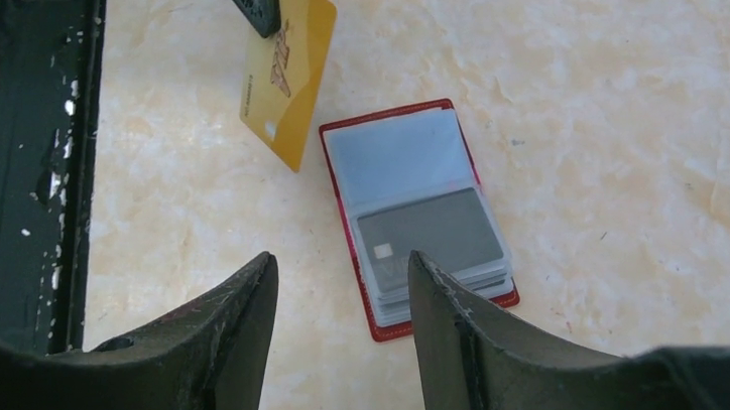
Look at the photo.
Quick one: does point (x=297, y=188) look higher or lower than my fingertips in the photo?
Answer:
higher
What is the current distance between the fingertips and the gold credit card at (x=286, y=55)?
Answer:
100 mm
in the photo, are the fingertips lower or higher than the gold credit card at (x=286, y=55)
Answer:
lower
